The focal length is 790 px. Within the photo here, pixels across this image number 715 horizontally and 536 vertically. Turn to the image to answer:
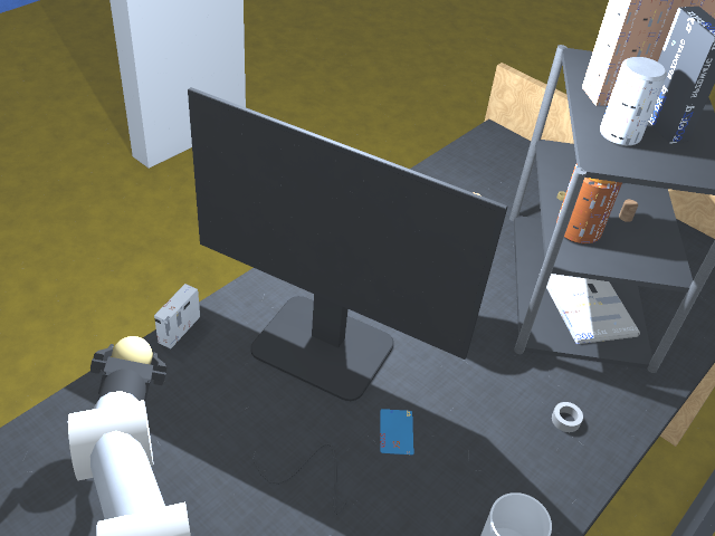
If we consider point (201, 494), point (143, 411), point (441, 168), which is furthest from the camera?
point (441, 168)

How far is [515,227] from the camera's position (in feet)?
5.537

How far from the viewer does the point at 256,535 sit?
1.154 meters

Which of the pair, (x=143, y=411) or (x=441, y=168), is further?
(x=441, y=168)

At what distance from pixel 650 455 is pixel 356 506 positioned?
1.190 meters

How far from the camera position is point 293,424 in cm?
129.6

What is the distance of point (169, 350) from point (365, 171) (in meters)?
0.521

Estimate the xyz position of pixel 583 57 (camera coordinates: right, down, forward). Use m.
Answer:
(0.409, -0.381, 1.415)

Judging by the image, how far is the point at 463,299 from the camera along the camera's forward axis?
1.174m

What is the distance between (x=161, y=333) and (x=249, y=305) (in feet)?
0.590

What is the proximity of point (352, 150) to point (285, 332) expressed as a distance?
0.445 metres

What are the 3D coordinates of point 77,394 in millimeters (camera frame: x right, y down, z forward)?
(-460, 209, 1306)

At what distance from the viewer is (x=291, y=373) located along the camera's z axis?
1.362 m

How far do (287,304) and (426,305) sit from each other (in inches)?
13.73

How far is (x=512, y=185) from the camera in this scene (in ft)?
5.940

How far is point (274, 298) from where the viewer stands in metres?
1.496

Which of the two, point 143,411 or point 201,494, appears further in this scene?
point 201,494

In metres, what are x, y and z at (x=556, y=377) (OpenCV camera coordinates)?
(0.359, 0.198, 1.410)

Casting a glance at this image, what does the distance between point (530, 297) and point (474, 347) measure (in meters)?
0.177

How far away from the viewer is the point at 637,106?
1.165 meters

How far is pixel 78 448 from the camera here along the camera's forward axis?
85.6 cm

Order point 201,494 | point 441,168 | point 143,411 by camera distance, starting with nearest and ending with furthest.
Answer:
point 143,411 → point 201,494 → point 441,168
